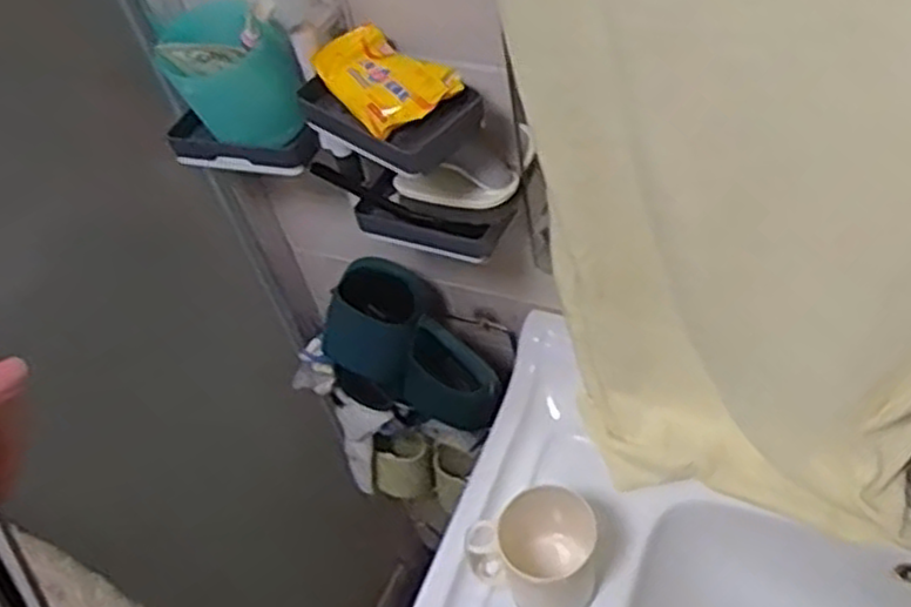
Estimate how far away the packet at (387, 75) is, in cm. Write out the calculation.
Edges: (343, 33), (424, 117)
Physical size ≈ 9.4 cm
Apparent size = √((424 - 343)² + (117 - 33)²) = 117 px
Focal length ≈ 840 px
Distance = focal length × physical size / apparent size = 840 × 9.4 / 117 = 67.5 cm
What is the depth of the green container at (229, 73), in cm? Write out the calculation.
Edges: (156, 67), (300, 67)
Physical size ≈ 12.6 cm
Apparent size = 300 - 156 = 144 px
Distance = focal length × physical size / apparent size = 840 × 12.6 / 144 = 73.5 cm
